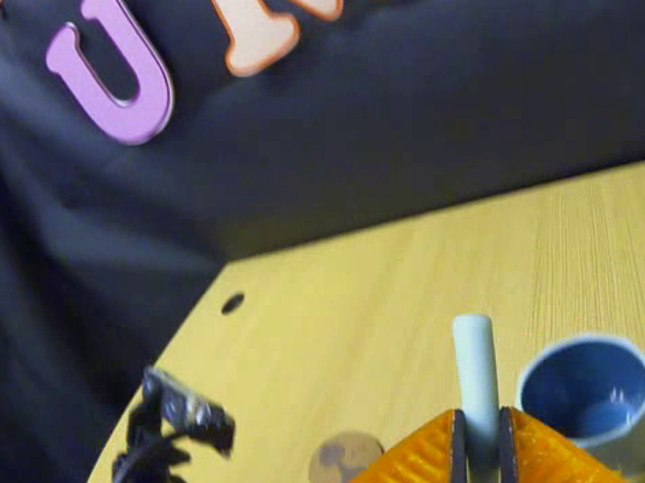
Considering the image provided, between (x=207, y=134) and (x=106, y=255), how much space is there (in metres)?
0.32

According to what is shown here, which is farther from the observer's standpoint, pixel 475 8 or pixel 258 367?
pixel 258 367

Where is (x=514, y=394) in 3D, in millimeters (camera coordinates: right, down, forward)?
(140, 139, 299)

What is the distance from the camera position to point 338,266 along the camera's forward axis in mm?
634

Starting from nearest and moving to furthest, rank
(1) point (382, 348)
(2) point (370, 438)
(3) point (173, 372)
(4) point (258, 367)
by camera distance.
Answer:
(2) point (370, 438) < (1) point (382, 348) < (4) point (258, 367) < (3) point (173, 372)

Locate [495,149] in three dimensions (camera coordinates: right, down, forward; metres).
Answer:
(0.209, -0.131, 0.501)

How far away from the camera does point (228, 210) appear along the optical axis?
0.70 metres

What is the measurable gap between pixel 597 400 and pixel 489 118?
38.2 centimetres

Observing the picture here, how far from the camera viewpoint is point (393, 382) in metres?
0.39

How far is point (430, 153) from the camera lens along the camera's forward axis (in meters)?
0.54

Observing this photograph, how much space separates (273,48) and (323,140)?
15.7 cm

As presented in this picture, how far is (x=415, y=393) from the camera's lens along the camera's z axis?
14.36 inches

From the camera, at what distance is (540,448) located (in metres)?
0.10

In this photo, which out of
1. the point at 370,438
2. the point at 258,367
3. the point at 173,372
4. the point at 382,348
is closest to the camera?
the point at 370,438

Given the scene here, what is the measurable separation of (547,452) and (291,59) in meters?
0.54

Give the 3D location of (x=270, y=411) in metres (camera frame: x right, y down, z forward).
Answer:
(-0.071, 0.208, 0.456)

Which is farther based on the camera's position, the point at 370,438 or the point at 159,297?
the point at 159,297

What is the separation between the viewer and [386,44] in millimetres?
456

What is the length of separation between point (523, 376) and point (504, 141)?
14.65 inches

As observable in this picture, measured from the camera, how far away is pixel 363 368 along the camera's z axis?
1.415 ft

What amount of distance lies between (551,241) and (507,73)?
22.3cm

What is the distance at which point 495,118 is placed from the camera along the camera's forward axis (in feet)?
1.54

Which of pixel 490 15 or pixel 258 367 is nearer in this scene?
pixel 490 15
